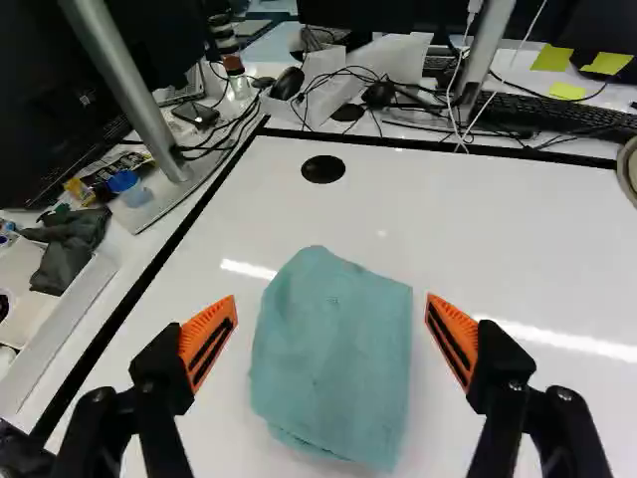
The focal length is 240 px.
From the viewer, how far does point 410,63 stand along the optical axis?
567mm

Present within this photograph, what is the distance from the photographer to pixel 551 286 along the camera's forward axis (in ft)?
1.013

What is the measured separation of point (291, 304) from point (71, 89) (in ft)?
1.629

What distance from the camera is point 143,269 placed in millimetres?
410

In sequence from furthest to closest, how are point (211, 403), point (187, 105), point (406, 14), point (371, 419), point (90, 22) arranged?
1. point (187, 105)
2. point (406, 14)
3. point (90, 22)
4. point (211, 403)
5. point (371, 419)

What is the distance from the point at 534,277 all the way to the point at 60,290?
0.674m

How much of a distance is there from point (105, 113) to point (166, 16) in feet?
0.835

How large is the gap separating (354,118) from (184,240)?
456 millimetres

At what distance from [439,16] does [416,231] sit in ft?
1.453

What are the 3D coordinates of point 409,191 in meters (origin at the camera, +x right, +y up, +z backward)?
(0.146, 0.100, -0.423)

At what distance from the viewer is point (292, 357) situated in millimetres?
243

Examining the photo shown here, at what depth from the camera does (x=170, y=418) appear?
0.092 metres

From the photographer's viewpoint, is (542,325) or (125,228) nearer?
(542,325)

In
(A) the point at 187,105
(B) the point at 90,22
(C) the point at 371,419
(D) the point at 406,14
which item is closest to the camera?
(C) the point at 371,419

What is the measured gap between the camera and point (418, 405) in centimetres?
24.0

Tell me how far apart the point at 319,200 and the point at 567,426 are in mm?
381

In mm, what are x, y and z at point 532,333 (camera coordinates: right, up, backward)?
(243, -101, -276)

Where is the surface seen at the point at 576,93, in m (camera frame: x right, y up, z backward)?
(0.645, 0.399, -0.587)

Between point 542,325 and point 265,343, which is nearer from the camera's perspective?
point 265,343

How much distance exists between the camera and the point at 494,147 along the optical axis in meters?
0.479

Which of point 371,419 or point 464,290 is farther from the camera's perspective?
point 464,290

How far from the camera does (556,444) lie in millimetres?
88

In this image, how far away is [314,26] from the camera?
566 mm
